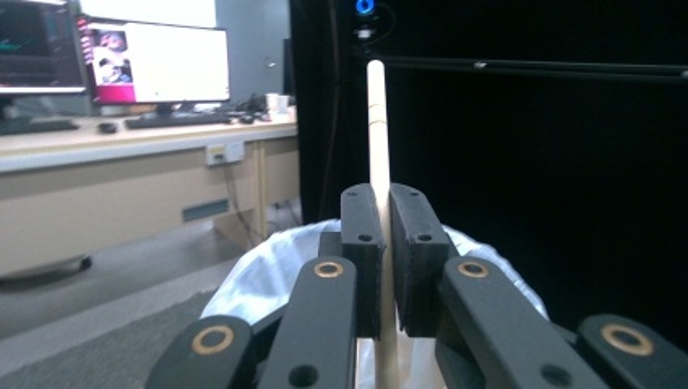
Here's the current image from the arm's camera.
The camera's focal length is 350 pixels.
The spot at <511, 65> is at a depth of 1.01 m.
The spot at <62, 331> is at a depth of 1.33 m.
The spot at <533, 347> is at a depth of 0.05 m.
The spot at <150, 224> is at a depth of 1.42 m.
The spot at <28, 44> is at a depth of 1.32 m.
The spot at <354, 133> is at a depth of 1.50 m.
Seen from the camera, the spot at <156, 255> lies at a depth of 1.86 m.
